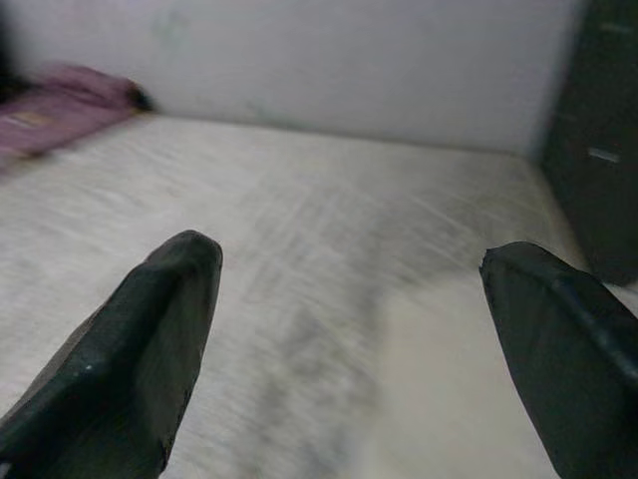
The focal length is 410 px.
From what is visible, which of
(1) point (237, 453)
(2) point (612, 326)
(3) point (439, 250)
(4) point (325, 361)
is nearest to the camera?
(2) point (612, 326)

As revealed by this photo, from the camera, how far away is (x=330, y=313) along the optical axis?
1.994 ft

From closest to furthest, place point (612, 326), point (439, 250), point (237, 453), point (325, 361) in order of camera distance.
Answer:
point (612, 326)
point (237, 453)
point (325, 361)
point (439, 250)

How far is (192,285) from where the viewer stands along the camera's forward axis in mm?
80

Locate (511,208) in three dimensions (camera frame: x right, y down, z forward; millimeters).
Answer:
(418, -60, 885)

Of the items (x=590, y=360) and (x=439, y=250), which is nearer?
(x=590, y=360)

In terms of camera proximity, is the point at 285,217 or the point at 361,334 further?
the point at 285,217

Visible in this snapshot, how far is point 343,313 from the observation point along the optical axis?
1.997 ft

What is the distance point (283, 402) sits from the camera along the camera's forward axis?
1.573 ft

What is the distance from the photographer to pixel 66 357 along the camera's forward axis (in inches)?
2.28

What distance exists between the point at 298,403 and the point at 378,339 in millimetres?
147

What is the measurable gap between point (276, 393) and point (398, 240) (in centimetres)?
39.6

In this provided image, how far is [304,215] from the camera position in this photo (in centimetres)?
85.0

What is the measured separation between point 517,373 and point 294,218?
0.762 m

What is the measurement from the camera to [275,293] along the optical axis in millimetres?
641

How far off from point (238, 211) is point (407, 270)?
37.5cm

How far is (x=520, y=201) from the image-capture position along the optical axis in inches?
35.80

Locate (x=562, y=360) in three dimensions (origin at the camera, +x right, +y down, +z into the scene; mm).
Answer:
(43, 22, 71)

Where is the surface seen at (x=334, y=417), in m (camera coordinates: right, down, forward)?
(0.017, 0.208, 0.466)

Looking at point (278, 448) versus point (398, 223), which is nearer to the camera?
point (278, 448)

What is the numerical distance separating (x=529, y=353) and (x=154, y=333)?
71mm

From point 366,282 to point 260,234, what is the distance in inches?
9.32

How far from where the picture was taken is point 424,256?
73.6 centimetres
